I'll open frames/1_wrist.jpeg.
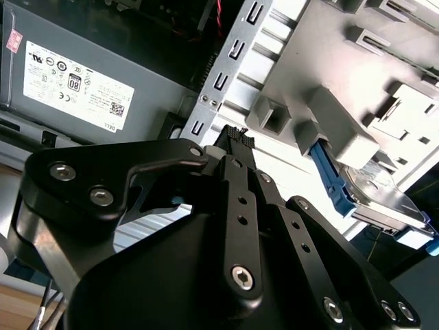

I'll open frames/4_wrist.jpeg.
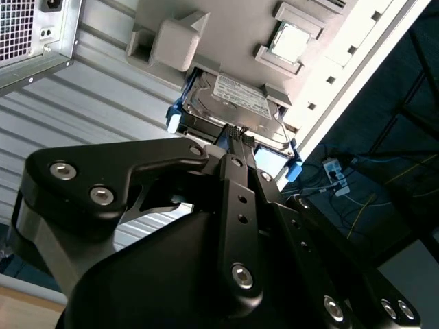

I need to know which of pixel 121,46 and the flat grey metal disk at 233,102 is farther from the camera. pixel 121,46
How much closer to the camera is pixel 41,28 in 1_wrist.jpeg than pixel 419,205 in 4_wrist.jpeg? 1269 mm
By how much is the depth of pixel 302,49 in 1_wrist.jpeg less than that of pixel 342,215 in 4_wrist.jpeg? 1199 mm
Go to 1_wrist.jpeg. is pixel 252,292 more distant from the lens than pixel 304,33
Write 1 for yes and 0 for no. 0
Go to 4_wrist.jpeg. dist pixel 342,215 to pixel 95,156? 1639 mm
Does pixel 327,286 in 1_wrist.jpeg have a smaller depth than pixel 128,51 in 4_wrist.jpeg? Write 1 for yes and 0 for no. 1
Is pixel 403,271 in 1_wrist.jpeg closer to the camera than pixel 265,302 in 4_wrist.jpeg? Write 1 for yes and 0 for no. 0
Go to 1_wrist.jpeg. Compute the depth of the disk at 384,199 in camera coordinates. 268 mm
